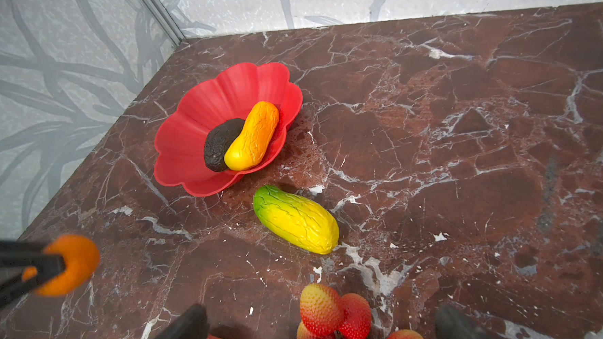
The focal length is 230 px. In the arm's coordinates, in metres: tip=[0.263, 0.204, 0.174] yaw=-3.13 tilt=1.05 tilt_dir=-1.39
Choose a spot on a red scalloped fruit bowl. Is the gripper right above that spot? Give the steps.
Red scalloped fruit bowl: pixel (223, 98)
Going straight down, the gripper lands at: (357, 327)
Gap right in the image ≈ -0.220 m
Gap up in the image ≈ 0.352 m
Image right, in the arm's axes = (cos(yaw), sin(yaw)) = (cos(-3.13), sin(-3.13)) = (-1.000, -0.012)
Image up, in the arm's axes = (-sin(yaw), cos(yaw)) = (0.012, -1.000)
Move = gap right * image right + gap up * image up = -0.220 * (-1.000, -0.012) + 0.352 * (0.012, -1.000) = (0.224, -0.349) m
Goal = tip + move = (0.263, 0.204) + (0.224, -0.349) = (0.487, -0.145) m
Distance to move = sqrt(0.224^2 + (-0.349)^2) = 0.415 m
Lined up (within 0.02 m)? 0.415 >= 0.02, so no
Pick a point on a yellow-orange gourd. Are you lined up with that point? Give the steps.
Yellow-orange gourd: pixel (246, 152)
Going straight down, the gripper lands at: (357, 327)
Gap right in the image ≈ -0.137 m
Gap up in the image ≈ 0.201 m
Image right, in the arm's axes = (cos(yaw), sin(yaw)) = (cos(-3.13), sin(-3.13)) = (-1.000, -0.012)
Image up, in the arm's axes = (-sin(yaw), cos(yaw)) = (0.012, -1.000)
Move = gap right * image right + gap up * image up = -0.137 * (-1.000, -0.012) + 0.201 * (0.012, -1.000) = (0.139, -0.199) m
Goal = tip + move = (0.263, 0.204) + (0.139, -0.199) = (0.402, 0.005) m
Distance to move = sqrt(0.139^2 + (-0.199)^2) = 0.243 m
Lined up (within 0.02 m)? 0.243 >= 0.02, so no
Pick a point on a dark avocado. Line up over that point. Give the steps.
Dark avocado: pixel (225, 132)
Going straight down, the gripper lands at: (357, 327)
Gap right in the image ≈ -0.172 m
Gap up in the image ≈ 0.238 m
Image right, in the arm's axes = (cos(yaw), sin(yaw)) = (cos(-3.13), sin(-3.13)) = (-1.000, -0.012)
Image up, in the arm's axes = (-sin(yaw), cos(yaw)) = (0.012, -1.000)
Move = gap right * image right + gap up * image up = -0.172 * (-1.000, -0.012) + 0.238 * (0.012, -1.000) = (0.175, -0.236) m
Goal = tip + move = (0.263, 0.204) + (0.175, -0.236) = (0.438, -0.032) m
Distance to move = sqrt(0.175^2 + (-0.236)^2) = 0.294 m
Lined up already (within 0.02 m)? 0.294 >= 0.02, so no
